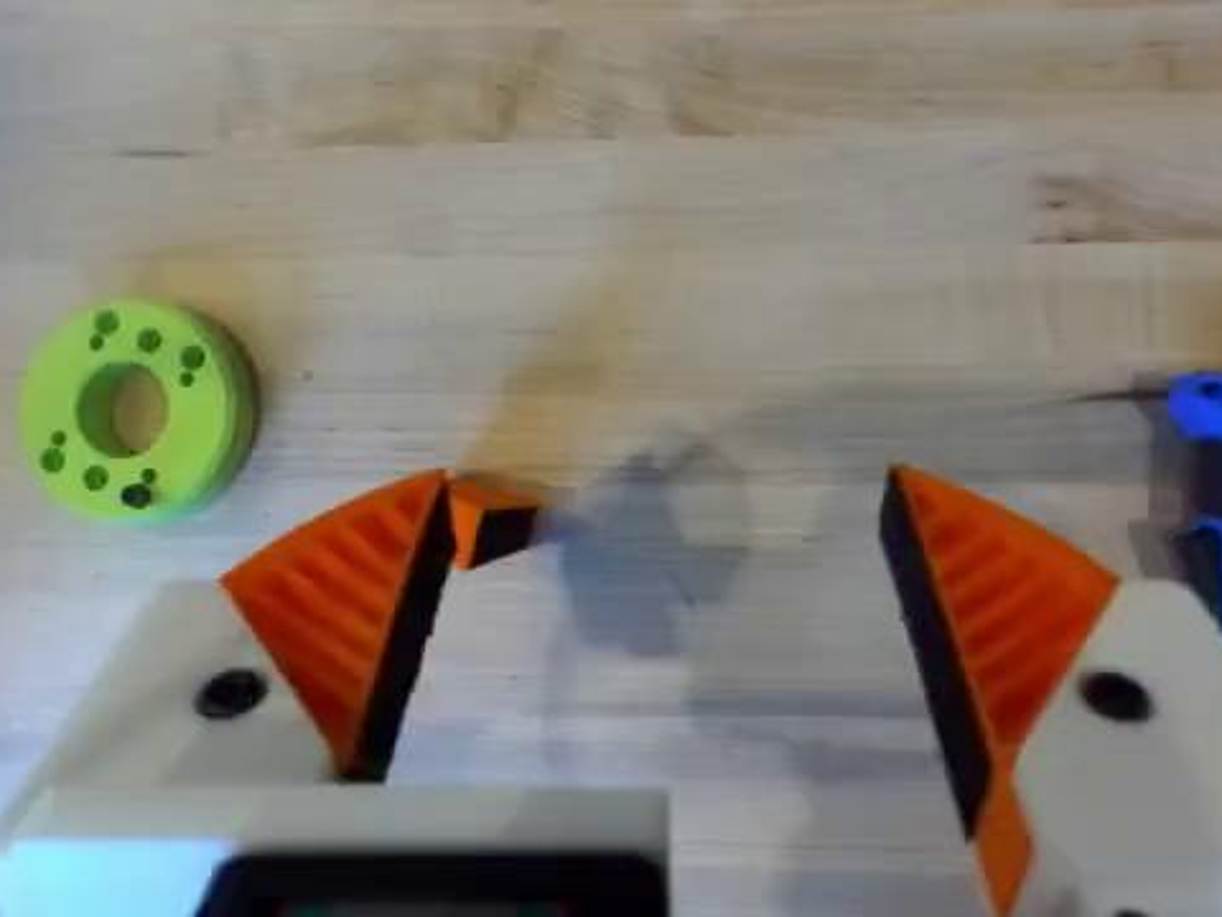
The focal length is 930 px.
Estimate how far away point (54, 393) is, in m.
0.37
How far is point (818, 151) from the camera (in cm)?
36.6
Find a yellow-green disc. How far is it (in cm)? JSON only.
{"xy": [133, 334], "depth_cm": 36.4}
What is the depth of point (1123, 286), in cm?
35.5
